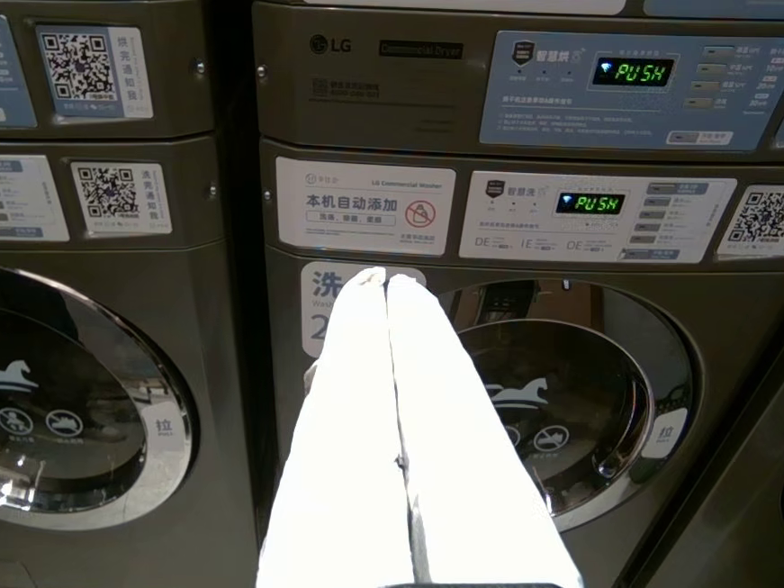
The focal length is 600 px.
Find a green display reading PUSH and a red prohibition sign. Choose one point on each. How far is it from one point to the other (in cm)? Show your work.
Green display reading PUSH: pixel (576, 203), depth ≈ 64.7 cm
Red prohibition sign: pixel (420, 210), depth ≈ 66.6 cm
Offset across the image ≈ 16.8 cm
Depth offset = 66.6 − 64.7 = 1.9 cm
Distance = √(offset across the image² + depth offset²) = √(16.8² + 1.9²) = 16.9 cm
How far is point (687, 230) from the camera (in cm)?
66.7
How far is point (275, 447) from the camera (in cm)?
108.8
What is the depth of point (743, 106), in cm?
57.6
